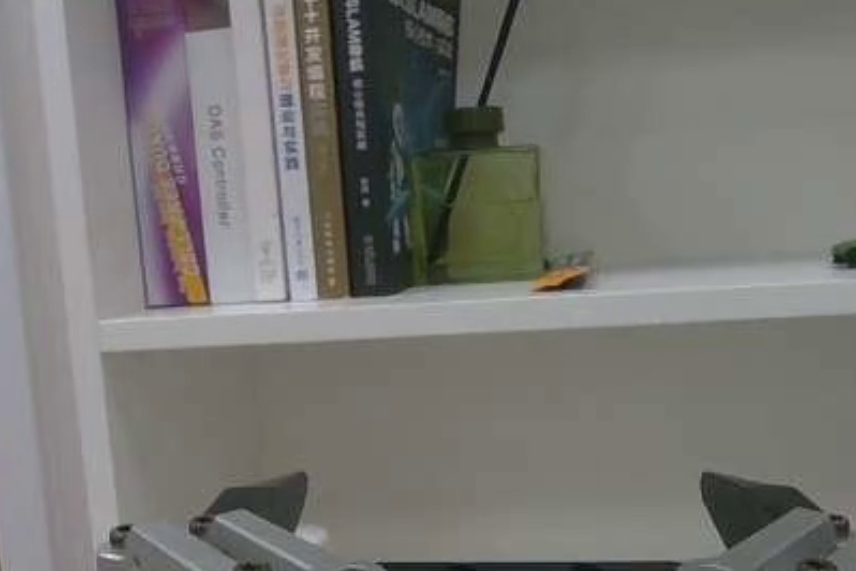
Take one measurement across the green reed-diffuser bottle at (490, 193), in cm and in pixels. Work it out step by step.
Actual size ≈ 8.2 cm
Edge pixels: (417, 196), (540, 191)
Apparent size = √((540 − 417)² + (196 − 191)²) = 123 px
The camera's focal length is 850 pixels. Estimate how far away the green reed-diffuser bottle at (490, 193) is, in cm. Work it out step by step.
Distance = focal length × actual size / apparent size = 850 × 8.2 / 123 = 56.7 cm
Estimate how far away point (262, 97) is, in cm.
51.1
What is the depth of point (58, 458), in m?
0.763
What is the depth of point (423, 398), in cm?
71.1
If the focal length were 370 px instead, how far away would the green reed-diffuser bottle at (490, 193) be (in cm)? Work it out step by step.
Distance = focal length × actual size / apparent size = 370 × 8.2 / 123 = 24.7 cm
